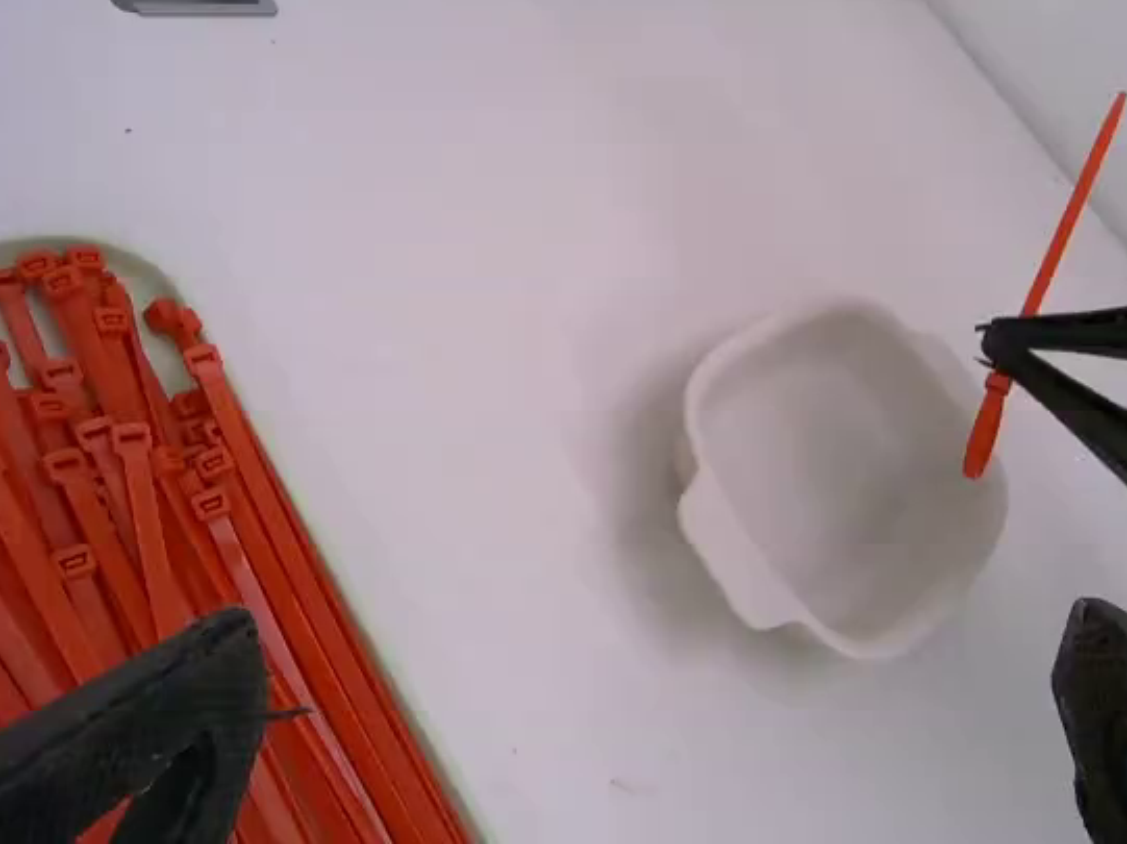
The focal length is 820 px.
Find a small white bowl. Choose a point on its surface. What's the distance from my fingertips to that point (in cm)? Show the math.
Where the fingertips would meet: pixel (663, 647), depth ≈ 9.5 cm
Small white bowl: pixel (830, 472), depth ≈ 40.8 cm
Ahead = object depth − fingertip depth = 40.8 − 9.5 = 31.3 cm
Right of the fingertips ≈ 8.5 cm
Down from the fingertips ≈ 2.6 cm
Distance = √(ahead² + right² + down²) = √(31.3² + 8.5² + 2.6²) = 32.5 cm
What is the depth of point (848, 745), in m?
0.332
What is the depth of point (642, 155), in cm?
46.4
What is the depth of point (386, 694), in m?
0.235
